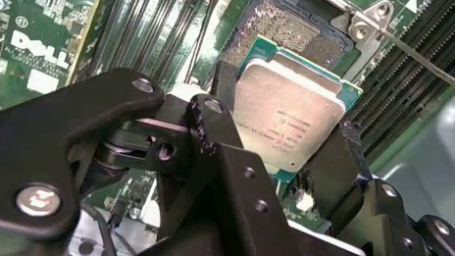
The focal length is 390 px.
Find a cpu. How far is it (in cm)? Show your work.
Pixel: (287, 112)
Endpoints: (236, 84), (327, 138)
Apparent span = sqrt((327 - 236)**2 + (138 - 84)**2) = 106 px
True span ~ 4.2 cm
Depth = focal length * true span / apparent span = 390 * 4.2 / 106 = 15.5 cm
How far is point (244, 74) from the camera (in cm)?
13.6
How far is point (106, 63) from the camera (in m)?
0.184
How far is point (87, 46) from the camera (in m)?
0.158
